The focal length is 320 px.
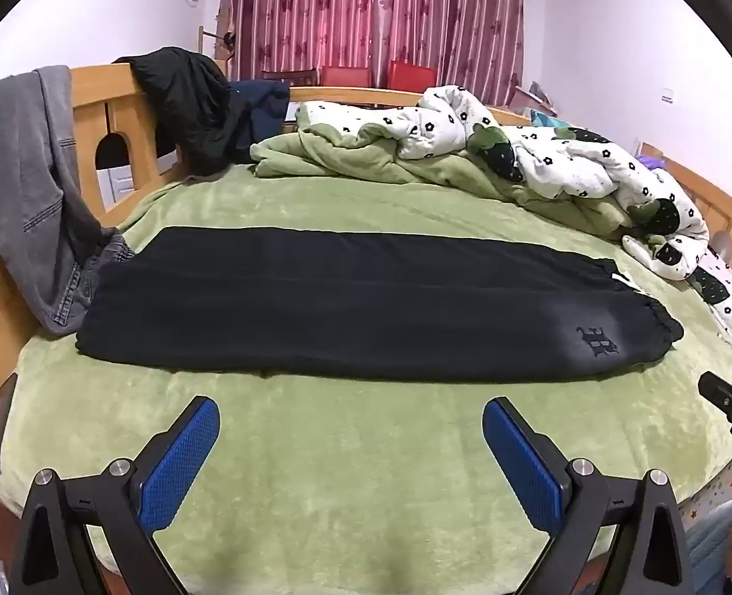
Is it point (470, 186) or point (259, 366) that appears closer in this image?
point (259, 366)

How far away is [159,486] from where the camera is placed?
0.197 feet

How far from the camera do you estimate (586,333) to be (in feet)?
1.17

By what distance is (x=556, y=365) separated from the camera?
1.045 feet

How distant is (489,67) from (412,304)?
8.697ft

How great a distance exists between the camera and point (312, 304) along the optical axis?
1.209 ft

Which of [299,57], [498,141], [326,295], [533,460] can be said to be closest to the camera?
[533,460]

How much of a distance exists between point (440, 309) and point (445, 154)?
2.052ft

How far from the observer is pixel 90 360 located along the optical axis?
0.880 feet

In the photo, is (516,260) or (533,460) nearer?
(533,460)

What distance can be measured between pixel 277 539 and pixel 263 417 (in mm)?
113

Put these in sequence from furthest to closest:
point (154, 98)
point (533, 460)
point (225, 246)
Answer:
point (154, 98)
point (225, 246)
point (533, 460)

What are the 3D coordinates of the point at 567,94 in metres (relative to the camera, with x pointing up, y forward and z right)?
(1.541, 1.663, 1.537)

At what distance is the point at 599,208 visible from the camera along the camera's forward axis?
0.71 m

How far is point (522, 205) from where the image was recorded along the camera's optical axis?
32.01 inches

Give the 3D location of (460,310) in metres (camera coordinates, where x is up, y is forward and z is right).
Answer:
(-0.015, 0.376, 0.115)

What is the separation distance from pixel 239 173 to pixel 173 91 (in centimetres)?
34.3

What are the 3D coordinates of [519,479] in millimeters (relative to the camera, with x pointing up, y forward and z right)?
(-56, 78, 48)

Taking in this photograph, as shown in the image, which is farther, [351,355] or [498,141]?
[498,141]

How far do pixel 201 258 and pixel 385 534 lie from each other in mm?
447

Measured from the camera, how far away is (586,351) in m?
0.33

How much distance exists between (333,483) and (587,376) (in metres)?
0.33

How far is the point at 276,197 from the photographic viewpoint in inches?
27.70
